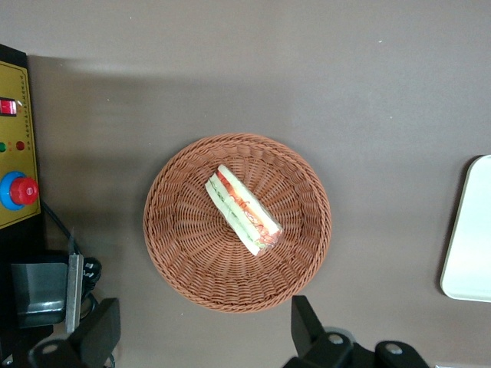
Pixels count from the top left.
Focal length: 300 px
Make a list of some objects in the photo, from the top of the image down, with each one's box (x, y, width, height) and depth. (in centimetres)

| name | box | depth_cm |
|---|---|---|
| yellow control box | [0, 61, 41, 167] | 43.1 |
| brown wicker basket | [143, 134, 188, 179] | 51.2 |
| white tray | [441, 155, 50, 147] | 53.9 |
| wrapped sandwich | [206, 165, 77, 90] | 39.5 |

